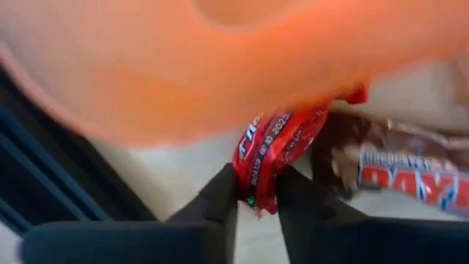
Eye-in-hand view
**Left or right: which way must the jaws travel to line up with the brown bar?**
right

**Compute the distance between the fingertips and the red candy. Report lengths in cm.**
roughly 3.3cm

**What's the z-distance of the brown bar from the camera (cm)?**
roughly 8.0cm

